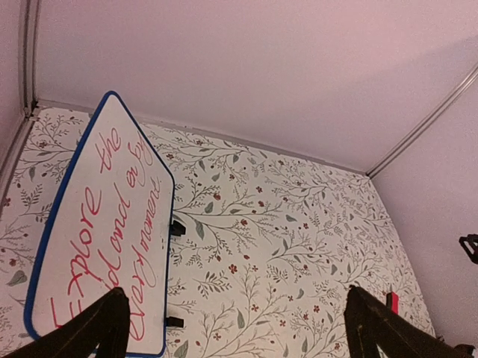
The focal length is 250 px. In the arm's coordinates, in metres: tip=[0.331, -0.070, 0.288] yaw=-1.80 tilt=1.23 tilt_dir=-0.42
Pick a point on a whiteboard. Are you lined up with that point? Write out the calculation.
Whiteboard: at (105, 242)
Where the gripper would land if it went straight down: (144, 336)
Error right in the image ≈ -0.066 m
Error up in the image ≈ 0.081 m
Image right, in the arm's axes = (cos(yaw), sin(yaw)) = (cos(-1.80), sin(-1.80)) = (-0.227, -0.974)
Image up, in the arm's axes = (-sin(yaw), cos(yaw)) = (0.974, -0.227)
Move = error right × image right + error up × image up = -0.066 × (-0.227, -0.974) + 0.081 × (0.974, -0.227) = (0.094, 0.046) m
New position = tip + move = (0.331, -0.070) + (0.094, 0.046) = (0.425, -0.024) m
Length of the move = √(0.094² + 0.046²) = 0.105 m
Lined up (within 0.02 m)? 0.105 ≥ 0.02, so no
